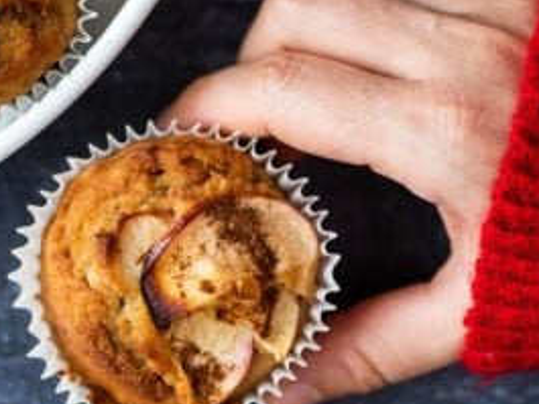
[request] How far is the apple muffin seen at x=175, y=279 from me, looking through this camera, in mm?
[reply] Looking through the camera, the apple muffin seen at x=175, y=279 is about 512 mm away.
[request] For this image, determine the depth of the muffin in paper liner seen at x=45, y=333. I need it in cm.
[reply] The z-distance from the camera to the muffin in paper liner seen at x=45, y=333 is 53.0 cm.
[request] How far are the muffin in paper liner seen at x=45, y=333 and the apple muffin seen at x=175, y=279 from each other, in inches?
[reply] The muffin in paper liner seen at x=45, y=333 and the apple muffin seen at x=175, y=279 sit about 1.5 in from each other.
